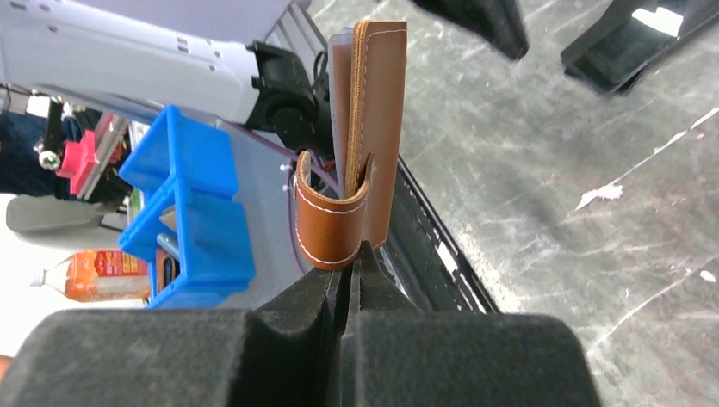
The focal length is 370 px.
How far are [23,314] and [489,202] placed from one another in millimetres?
2608

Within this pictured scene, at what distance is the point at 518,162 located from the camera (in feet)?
1.098

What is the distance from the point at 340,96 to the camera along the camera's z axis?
0.102 m

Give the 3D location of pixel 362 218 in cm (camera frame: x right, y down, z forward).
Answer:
(0.1, 0.4, 10.4)

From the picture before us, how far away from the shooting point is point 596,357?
0.271 m

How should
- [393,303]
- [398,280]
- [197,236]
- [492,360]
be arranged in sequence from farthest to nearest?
[197,236] → [398,280] → [393,303] → [492,360]

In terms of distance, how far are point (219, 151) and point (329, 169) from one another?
0.810 feet

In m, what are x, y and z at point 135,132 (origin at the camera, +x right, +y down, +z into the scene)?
(-0.579, -0.185, 0.968)

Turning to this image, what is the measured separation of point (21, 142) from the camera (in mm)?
1134

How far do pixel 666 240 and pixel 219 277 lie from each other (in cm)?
48.1

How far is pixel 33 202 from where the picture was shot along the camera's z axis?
7.412 ft

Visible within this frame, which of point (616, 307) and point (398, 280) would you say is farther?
point (398, 280)

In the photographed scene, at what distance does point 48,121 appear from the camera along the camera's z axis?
107.7cm

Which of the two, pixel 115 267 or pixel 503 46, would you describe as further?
pixel 115 267

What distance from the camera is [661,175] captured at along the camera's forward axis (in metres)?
0.265

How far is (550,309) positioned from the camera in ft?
0.971

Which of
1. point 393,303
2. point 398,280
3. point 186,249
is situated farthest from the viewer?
point 186,249

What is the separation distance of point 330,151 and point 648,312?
0.338 m

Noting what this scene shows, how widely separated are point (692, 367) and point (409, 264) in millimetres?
227

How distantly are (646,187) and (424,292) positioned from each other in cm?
20.4

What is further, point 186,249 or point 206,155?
point 206,155

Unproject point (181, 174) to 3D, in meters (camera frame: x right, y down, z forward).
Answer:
(-0.250, -0.041, 0.527)

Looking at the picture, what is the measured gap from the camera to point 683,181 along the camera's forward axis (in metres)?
0.256
